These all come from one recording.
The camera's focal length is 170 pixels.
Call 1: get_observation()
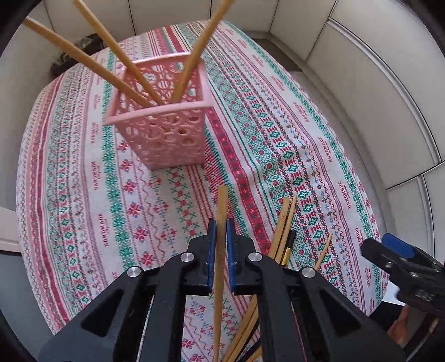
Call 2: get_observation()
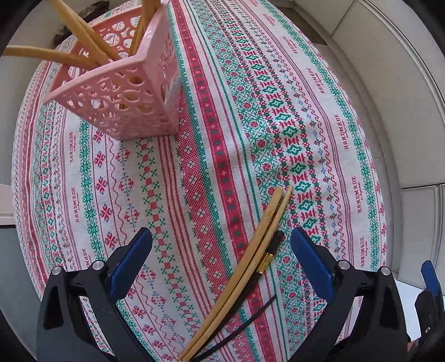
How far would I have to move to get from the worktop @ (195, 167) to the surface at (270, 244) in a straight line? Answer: 87 mm
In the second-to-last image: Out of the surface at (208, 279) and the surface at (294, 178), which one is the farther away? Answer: the surface at (294, 178)
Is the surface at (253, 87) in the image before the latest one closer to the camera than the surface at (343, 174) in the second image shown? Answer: no
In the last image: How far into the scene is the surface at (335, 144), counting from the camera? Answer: 134 mm
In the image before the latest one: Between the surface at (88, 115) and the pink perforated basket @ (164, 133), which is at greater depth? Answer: the surface at (88, 115)
